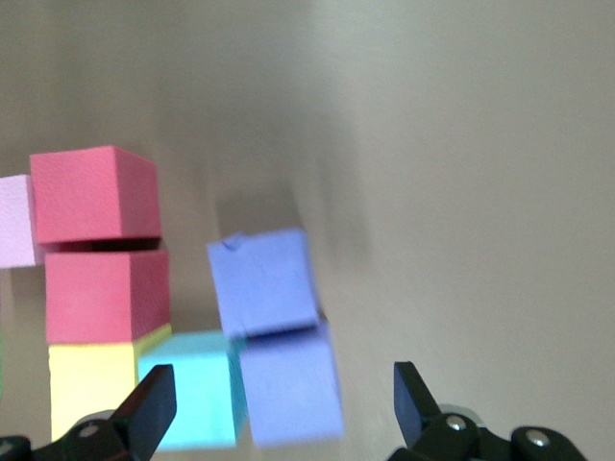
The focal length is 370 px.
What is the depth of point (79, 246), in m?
0.28
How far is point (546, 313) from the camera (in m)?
0.28
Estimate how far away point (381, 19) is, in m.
0.29
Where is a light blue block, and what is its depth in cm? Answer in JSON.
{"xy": [212, 408], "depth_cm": 23.8}
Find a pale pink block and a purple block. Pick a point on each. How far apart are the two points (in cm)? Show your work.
Pale pink block: pixel (20, 250), depth ≈ 24.2 cm
Purple block: pixel (289, 374), depth ≈ 23.4 cm
Difference across the image ≈ 19.4 cm
Depth difference = 24.2 - 23.4 = 0.8 cm
Total distance = √(difference across the image² + depth difference²) = √(19.4² + 0.8²) = 19.4 cm
